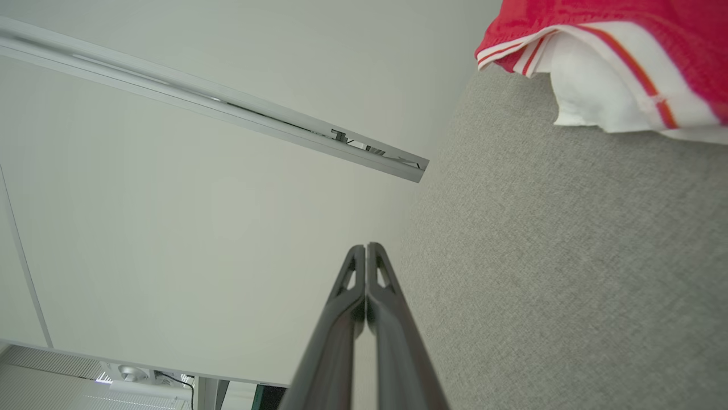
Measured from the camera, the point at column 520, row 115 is 22.3 cm away.
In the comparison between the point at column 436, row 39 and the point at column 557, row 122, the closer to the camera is the point at column 557, row 122.
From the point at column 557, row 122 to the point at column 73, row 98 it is 86.7 cm.
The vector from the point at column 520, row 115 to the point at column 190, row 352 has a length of 113.4 cm.
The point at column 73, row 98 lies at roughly 57.5 cm from the camera.
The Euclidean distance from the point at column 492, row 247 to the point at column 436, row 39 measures 55.9 cm.
